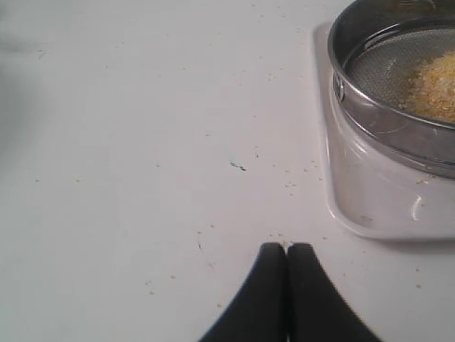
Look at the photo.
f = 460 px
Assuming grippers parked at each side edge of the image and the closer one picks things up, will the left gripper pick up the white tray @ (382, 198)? no
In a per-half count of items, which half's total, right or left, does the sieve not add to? left
